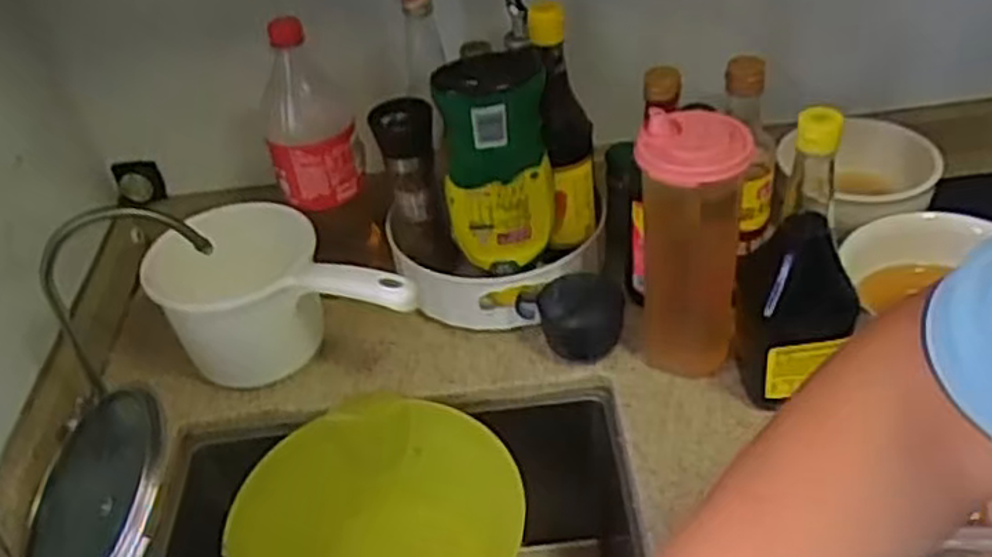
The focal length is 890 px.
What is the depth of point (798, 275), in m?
0.665
